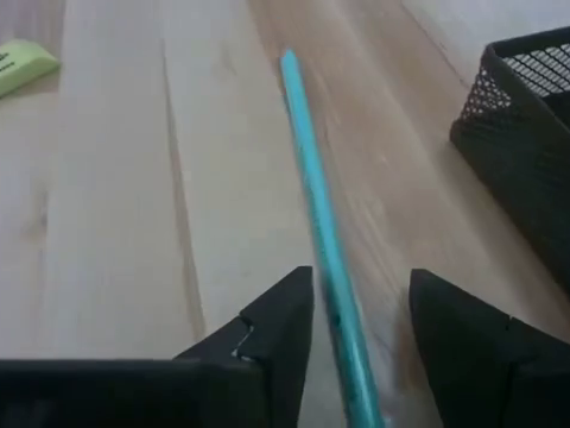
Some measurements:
**Question:** For pointing straight at the teal pen, is the needed shift up or down in the camera frame?
**Answer:** down

**Question:** How far do I shift left or right to line up with the teal pen? Answer in inches.
**Answer:** left by 0.1

**Question:** How far does the camera sit from the teal pen? Answer in inches.
**Answer:** 3.9

